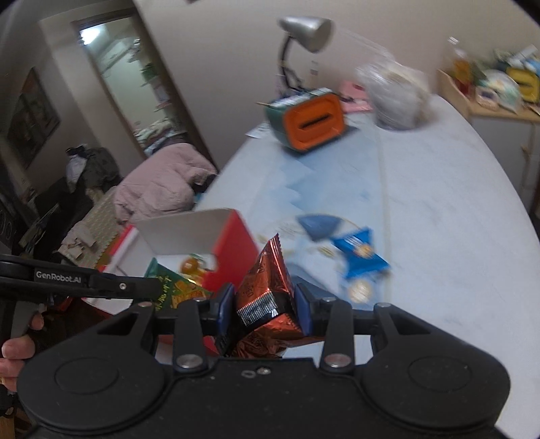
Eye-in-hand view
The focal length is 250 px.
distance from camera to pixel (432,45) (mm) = 613
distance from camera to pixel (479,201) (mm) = 344
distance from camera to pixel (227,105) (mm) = 1154
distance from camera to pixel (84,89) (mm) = 1408
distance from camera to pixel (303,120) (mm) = 602
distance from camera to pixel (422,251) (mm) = 335
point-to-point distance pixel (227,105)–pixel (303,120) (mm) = 712
